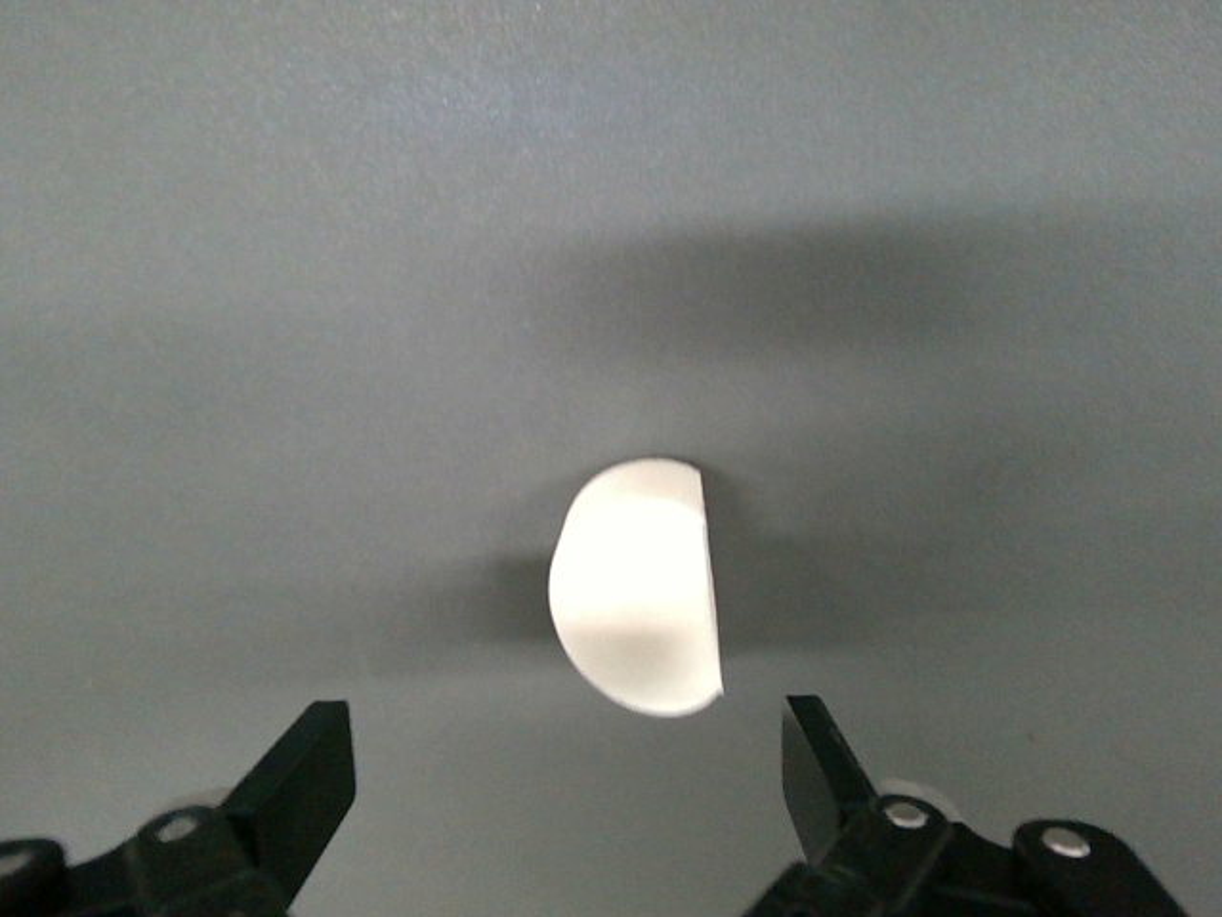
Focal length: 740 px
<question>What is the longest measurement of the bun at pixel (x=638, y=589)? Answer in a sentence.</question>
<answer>It's about 67 mm long.</answer>
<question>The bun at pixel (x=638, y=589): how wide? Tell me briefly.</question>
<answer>Maybe 44 mm.</answer>
